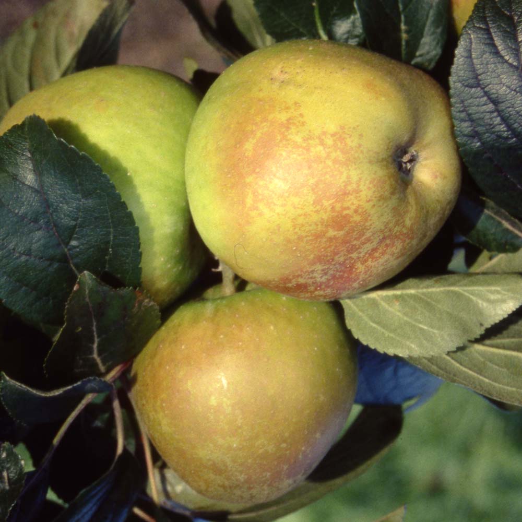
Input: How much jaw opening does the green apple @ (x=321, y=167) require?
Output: 7.2cm
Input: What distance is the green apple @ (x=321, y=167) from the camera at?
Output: 24.6cm
